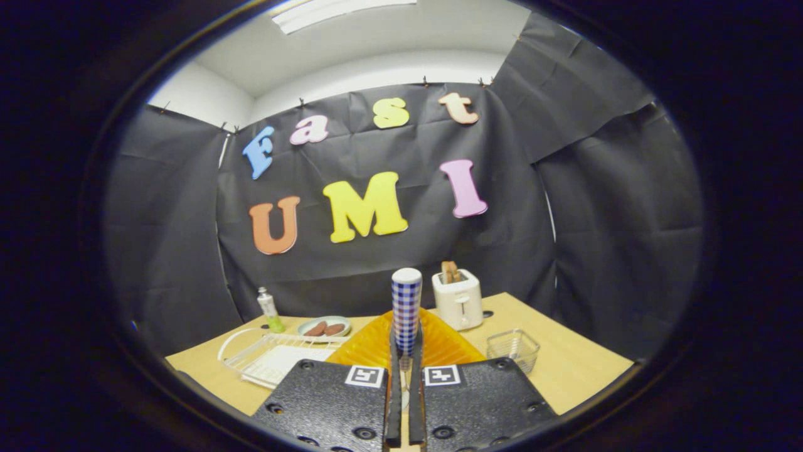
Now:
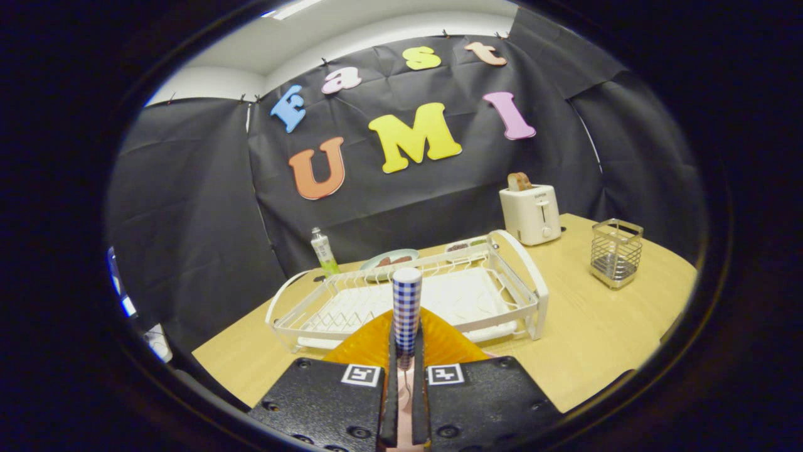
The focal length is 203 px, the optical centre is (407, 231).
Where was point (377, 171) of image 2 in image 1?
[325, 239]
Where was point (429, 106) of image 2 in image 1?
[383, 175]
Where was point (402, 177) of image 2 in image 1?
[347, 248]
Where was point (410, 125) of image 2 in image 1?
[361, 196]
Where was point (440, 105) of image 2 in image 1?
[394, 175]
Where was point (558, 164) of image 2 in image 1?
[507, 240]
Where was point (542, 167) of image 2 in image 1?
[489, 244]
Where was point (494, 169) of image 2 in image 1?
[436, 249]
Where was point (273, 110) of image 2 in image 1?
[245, 150]
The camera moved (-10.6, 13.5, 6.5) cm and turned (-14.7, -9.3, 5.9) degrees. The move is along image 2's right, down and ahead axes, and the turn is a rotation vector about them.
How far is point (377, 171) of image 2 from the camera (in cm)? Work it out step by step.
In image 1: (325, 239)
Lens distortion: too large to triangulate
Depth by eye ≈ 82.3 cm
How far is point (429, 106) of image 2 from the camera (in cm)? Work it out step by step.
In image 1: (383, 175)
Lens distortion: too large to triangulate
Depth by eye ≈ 73.8 cm
